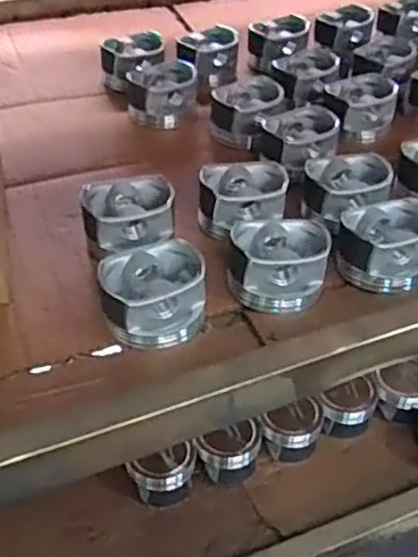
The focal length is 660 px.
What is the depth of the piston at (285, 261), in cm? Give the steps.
Edges: (226, 267), (327, 266)
True size ≈ 8.0 cm
Apparent size = √((327 - 226)² + (267 - 266)²) = 101 px
Depth = focal length × true size / apparent size = 660 × 8.0 / 101 = 52.3 cm
